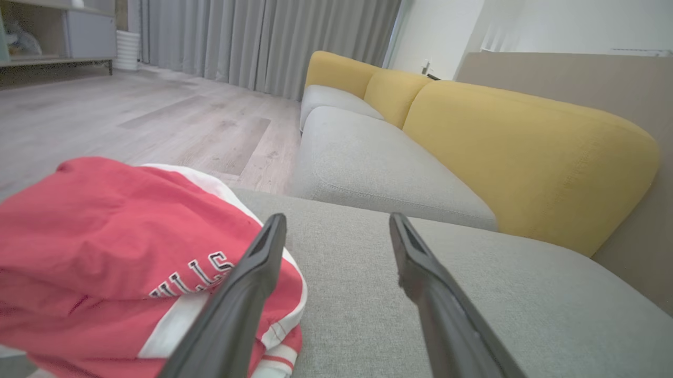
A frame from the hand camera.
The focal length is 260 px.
(1) Depth to pixel (344, 67), please.
Solution: Roughly 2552 millimeters.
(2) What's the range from the camera to pixel (215, 236)?
Solution: Close to 176 millimeters.
(3) What depth would a depth sensor at the camera report for pixel (143, 193)?
Solution: Around 197 millimeters.
(4) Who is nearer to the camera, pixel (617, 150) or pixel (310, 40)?
Solution: I'd say pixel (617, 150).
(5) At what distance from the camera does pixel (133, 193) appear?
Solution: 196 millimeters.
(6) How far away from the viewer does pixel (165, 118) sit?
Solution: Its depth is about 1602 millimeters.
(7) What's the distance between pixel (133, 193) and pixel (215, 236)?
Solution: My estimate is 84 millimeters.
